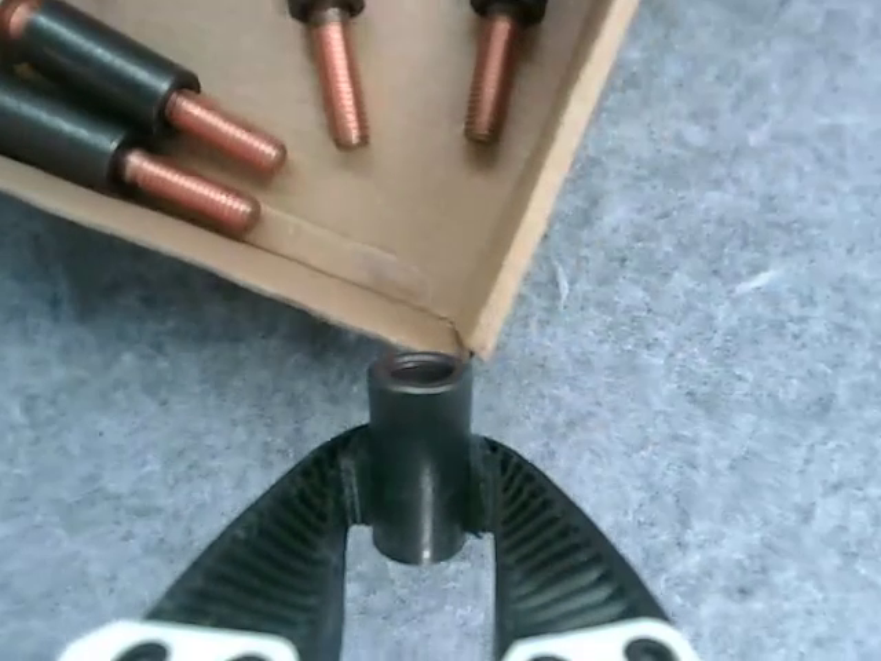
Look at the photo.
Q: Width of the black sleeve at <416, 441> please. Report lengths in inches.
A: 0.7 inches wide.
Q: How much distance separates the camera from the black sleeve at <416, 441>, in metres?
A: It's roughly 0.105 metres from the lens.
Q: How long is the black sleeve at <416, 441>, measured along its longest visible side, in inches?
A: My estimate is 1.5 inches.
